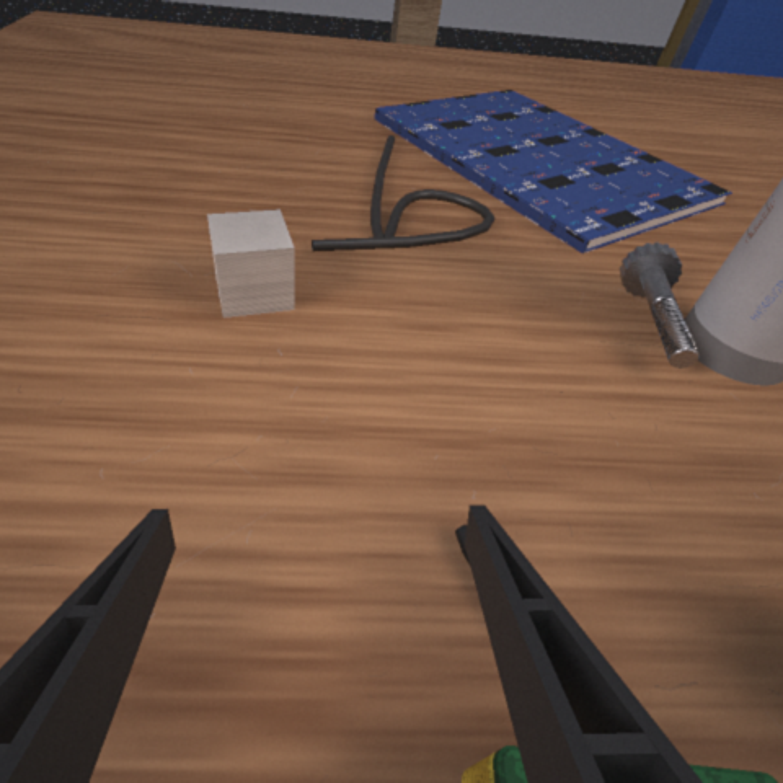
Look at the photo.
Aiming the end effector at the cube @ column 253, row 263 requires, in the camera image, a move up.
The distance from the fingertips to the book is 36.5 centimeters.
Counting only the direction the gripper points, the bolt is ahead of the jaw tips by 17.1 centimeters.
